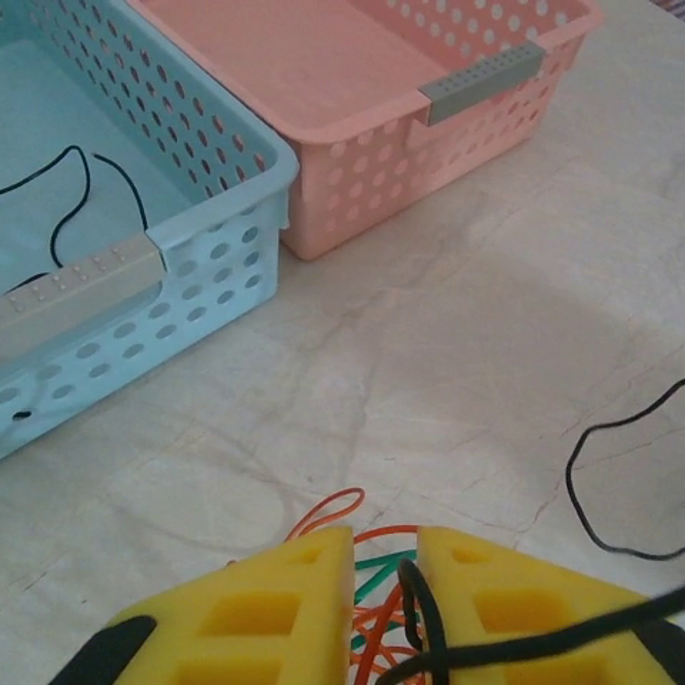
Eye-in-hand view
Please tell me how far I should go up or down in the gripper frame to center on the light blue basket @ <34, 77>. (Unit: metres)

Up by 0.070 metres.

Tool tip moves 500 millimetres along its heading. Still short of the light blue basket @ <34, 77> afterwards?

No.

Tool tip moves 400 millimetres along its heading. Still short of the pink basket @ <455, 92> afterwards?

No.

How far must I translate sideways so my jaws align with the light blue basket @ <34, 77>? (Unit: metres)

Left by 0.212 metres.

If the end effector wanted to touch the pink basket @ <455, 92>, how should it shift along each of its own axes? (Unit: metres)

Right by 0.033 metres, up by 0.065 metres, forward by 0.198 metres.

